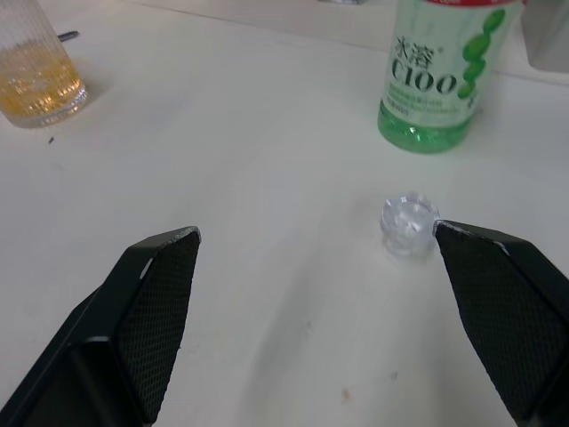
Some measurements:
Q: camera distance: point <401, 68> less than point <351, 368>?
A. Yes B. No
A: B
Q: Work out how far point <351, 368> is from point <411, 114>.
A. 474 millimeters B. 158 millimeters C. 274 millimeters
A: B
Q: Please give distance of point <401, 68> from point <63, 81>.
A. 262 millimeters B. 117 millimeters C. 392 millimeters D. 175 millimeters
A: A
Q: Tell me the distance from the camera to point <438, 45>.
A. 105 millimeters B. 33 millimeters C. 59 millimeters D. 188 millimeters
A: D
Q: Tell me whether point <419, 127> is closer to the camera than point <42, 146>.
A. Yes B. No
A: A
Q: What's the distance from my viewpoint to point <63, 81>?
A. 138 millimeters B. 580 millimeters C. 1192 millimeters D. 283 millimeters
A: D
Q: Along the viewing direction, how far away is point <411, 114>?
A. 813 millimeters B. 224 millimeters C. 1546 millimeters D. 427 millimeters
A: B
